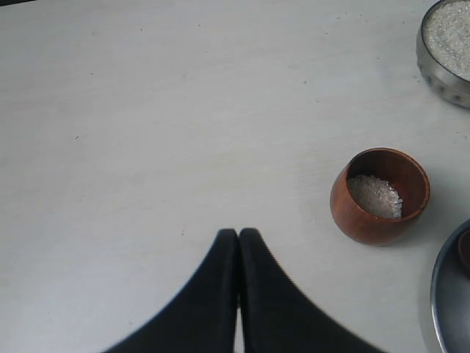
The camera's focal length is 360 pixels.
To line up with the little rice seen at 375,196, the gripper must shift right.
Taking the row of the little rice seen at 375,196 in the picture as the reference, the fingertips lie below it.
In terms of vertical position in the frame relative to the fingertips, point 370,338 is further down.
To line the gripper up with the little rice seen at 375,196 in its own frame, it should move 13cm right and 8cm down.
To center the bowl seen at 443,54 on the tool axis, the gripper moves 22cm right and 4cm up.
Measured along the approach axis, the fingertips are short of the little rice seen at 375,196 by 21cm.
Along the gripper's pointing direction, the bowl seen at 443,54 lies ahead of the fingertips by 30cm.
